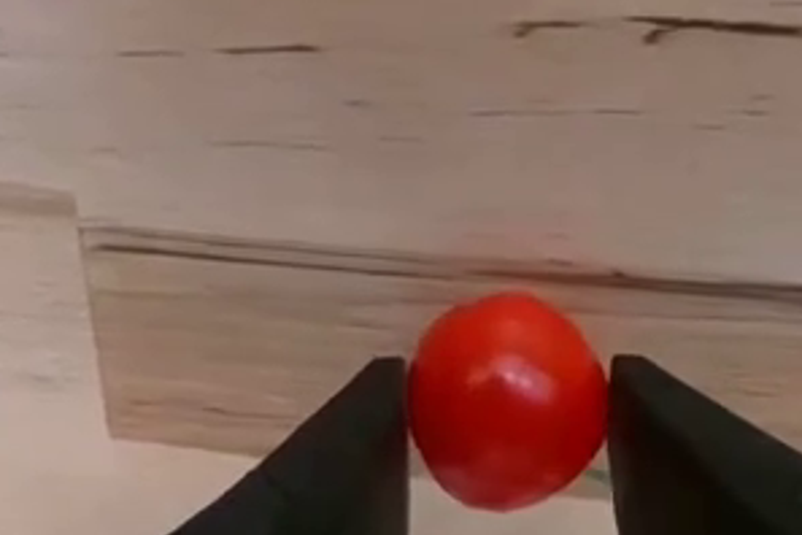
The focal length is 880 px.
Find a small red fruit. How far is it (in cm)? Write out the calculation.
Pixel: (506, 398)
Opposite edges: (459, 307), (552, 493)
Size in the image = √((552 − 459)² + (493 − 307)²) = 208 px
True size ≈ 2.5 cm
Depth = focal length × true size ÷ size in the image = 880 × 2.5 ÷ 208 = 10.6 cm
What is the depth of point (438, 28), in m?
0.09
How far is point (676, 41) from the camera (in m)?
0.09
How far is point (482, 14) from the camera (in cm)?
9.2
